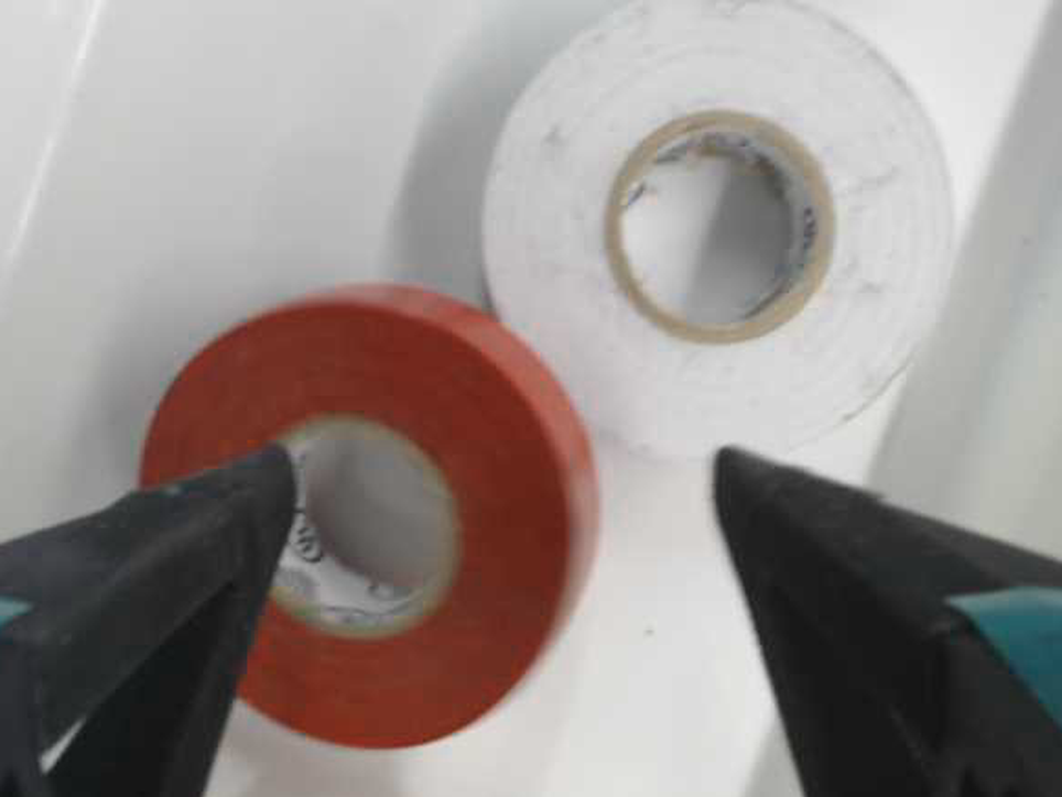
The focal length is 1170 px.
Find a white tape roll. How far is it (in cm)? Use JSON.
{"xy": [769, 87], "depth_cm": 18.9}
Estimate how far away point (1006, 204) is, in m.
0.21
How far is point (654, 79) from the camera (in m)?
0.19
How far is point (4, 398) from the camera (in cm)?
21.7
